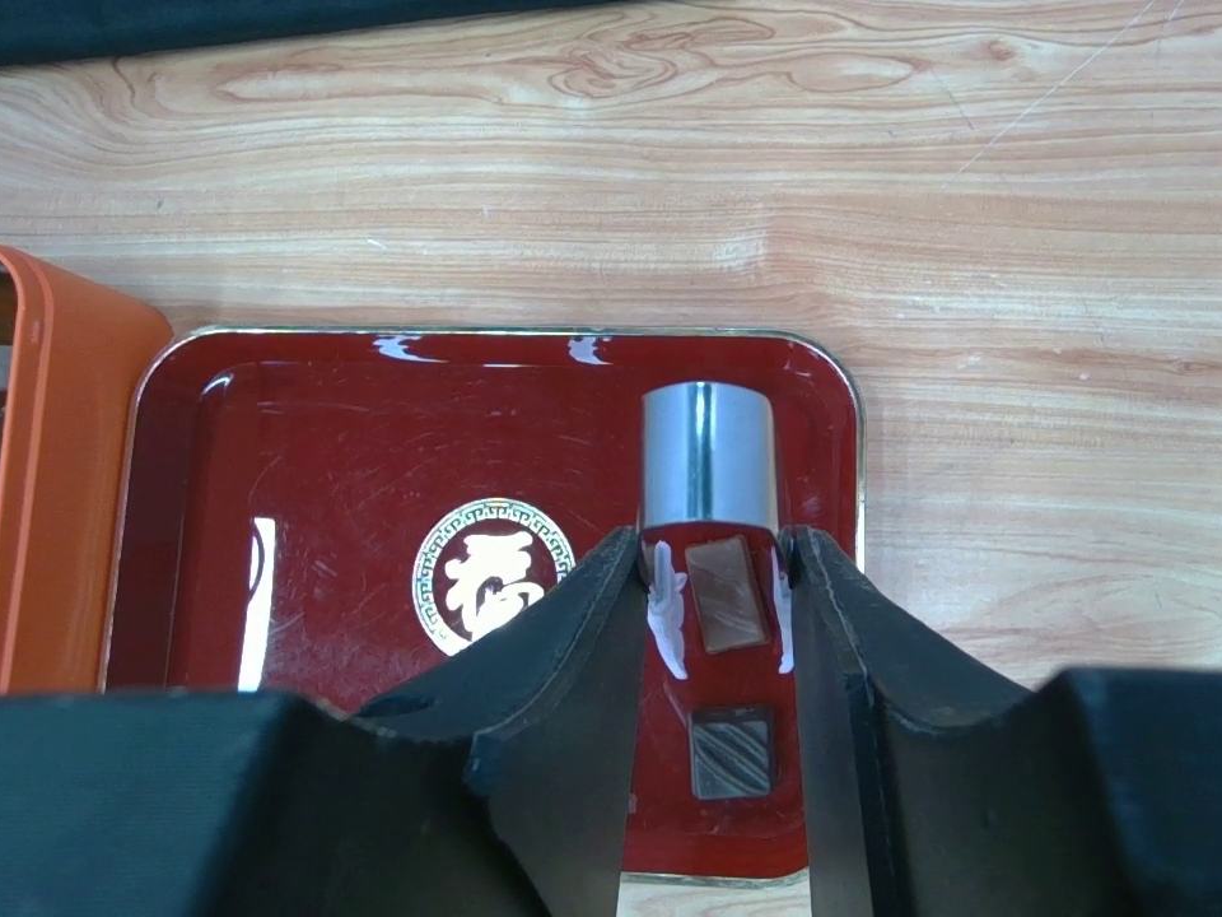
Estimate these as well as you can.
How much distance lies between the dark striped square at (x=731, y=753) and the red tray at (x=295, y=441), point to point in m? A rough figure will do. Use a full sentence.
The segment joining the dark striped square at (x=731, y=753) and the red tray at (x=295, y=441) has a length of 0.18 metres.

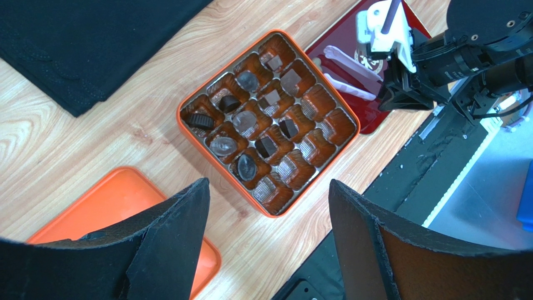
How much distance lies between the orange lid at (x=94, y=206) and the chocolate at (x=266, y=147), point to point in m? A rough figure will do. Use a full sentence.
The segment joining the orange lid at (x=94, y=206) and the chocolate at (x=266, y=147) has a length of 0.22 metres.

